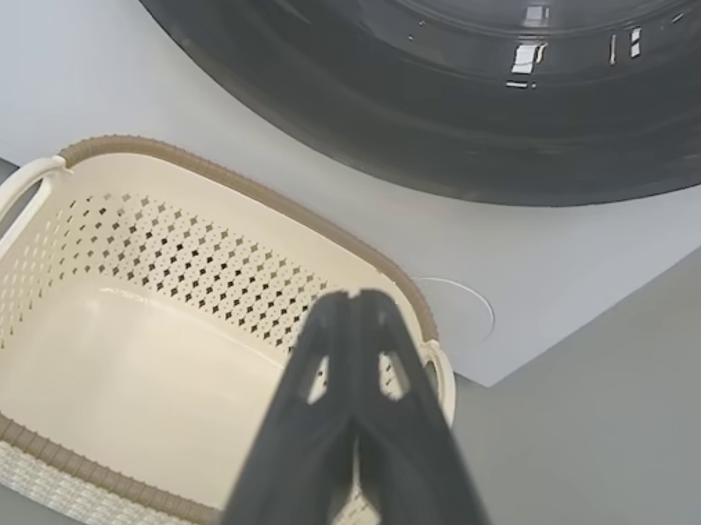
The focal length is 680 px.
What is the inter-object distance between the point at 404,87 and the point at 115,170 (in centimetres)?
20.8

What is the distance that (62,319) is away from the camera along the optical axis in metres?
0.505

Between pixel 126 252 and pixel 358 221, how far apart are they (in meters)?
0.177

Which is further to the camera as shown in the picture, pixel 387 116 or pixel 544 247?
pixel 544 247

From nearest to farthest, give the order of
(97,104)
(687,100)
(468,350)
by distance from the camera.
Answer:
(687,100) → (97,104) → (468,350)

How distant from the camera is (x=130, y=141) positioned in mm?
442

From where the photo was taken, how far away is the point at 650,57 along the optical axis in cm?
34.5

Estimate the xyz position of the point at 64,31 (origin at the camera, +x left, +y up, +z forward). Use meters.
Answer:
(0.182, 0.147, 0.420)

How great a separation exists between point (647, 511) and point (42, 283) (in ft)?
1.944

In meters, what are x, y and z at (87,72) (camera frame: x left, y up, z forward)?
(0.174, 0.126, 0.442)

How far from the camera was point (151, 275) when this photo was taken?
0.535m

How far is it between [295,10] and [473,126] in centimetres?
11.9

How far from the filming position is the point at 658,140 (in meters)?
0.358

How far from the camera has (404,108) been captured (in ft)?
1.242

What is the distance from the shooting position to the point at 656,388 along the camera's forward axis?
0.807m

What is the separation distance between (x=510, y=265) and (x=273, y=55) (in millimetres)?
253

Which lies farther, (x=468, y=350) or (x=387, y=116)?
(x=468, y=350)

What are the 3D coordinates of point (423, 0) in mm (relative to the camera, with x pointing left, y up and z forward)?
(-43, 151, 376)

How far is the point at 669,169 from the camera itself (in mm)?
370

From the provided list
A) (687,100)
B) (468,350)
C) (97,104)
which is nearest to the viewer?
(687,100)

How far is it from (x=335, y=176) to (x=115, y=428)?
0.232 m

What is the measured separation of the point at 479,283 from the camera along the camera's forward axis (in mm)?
540

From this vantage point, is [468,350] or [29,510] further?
[468,350]
